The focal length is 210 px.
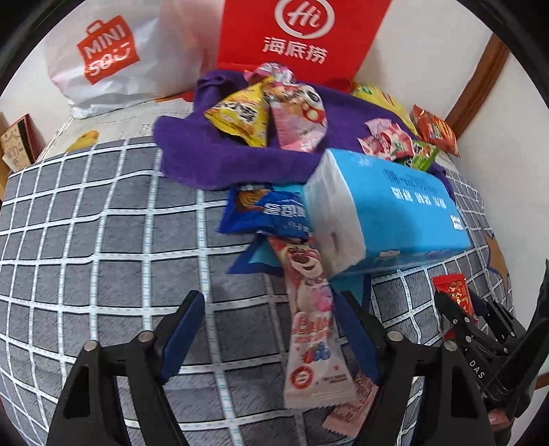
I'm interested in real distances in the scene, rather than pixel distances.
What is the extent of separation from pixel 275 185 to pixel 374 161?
86 mm

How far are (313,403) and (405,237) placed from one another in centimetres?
11.2

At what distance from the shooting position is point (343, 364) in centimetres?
9.0

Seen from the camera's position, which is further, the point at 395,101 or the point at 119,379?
the point at 395,101

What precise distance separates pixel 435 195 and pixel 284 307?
164 millimetres

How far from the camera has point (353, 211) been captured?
4.58 inches

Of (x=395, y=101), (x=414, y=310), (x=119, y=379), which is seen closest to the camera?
(x=119, y=379)

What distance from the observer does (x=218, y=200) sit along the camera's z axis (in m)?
0.16

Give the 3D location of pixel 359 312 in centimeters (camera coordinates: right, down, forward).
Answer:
(4.1, 3.4, 8.8)

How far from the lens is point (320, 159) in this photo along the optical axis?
162mm

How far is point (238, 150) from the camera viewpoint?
144mm

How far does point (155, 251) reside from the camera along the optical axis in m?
0.13

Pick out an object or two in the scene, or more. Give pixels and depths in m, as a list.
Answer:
- blue tissue pack (388, 219): 0.116 m
- long pink snack packet (310, 325): 0.110 m

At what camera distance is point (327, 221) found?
0.479 ft

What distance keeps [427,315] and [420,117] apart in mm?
506

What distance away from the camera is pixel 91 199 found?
13.7cm

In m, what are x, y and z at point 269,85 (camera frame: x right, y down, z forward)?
(-0.002, -0.157, 0.175)

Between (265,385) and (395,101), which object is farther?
(395,101)
